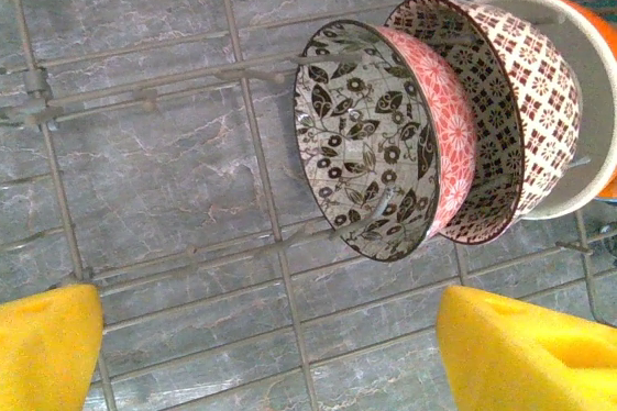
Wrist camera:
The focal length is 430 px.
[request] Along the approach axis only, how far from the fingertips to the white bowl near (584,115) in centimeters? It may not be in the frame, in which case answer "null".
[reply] 10.1
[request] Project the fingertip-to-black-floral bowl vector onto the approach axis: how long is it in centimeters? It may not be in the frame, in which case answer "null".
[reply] 16.7
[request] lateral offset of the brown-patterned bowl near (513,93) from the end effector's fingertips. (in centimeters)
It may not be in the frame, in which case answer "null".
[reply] right by 8.5
